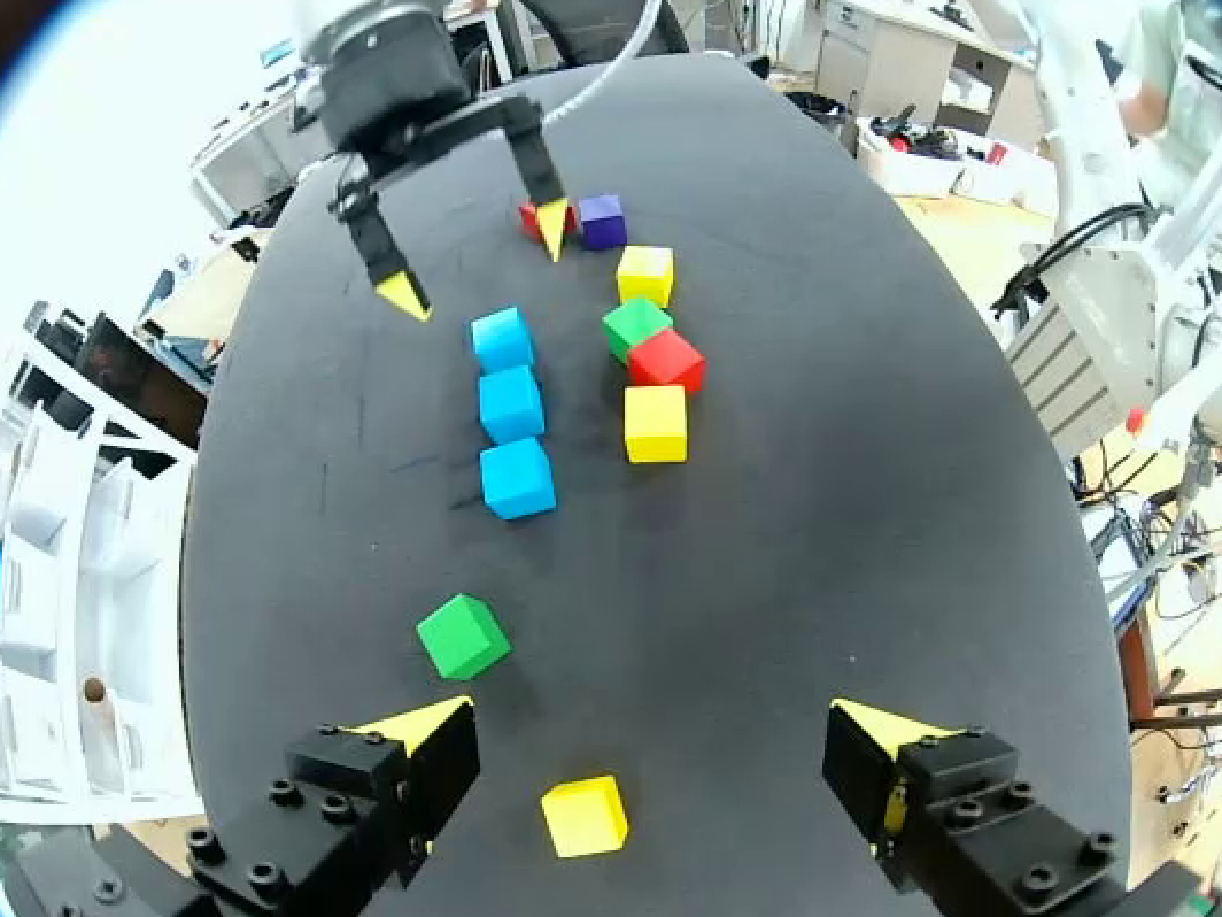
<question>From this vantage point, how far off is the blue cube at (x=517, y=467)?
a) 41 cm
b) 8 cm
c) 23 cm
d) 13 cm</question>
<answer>c</answer>
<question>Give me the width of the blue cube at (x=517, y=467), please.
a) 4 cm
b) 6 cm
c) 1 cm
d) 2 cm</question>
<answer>a</answer>
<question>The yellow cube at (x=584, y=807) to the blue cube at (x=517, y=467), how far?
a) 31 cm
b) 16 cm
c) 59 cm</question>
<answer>b</answer>
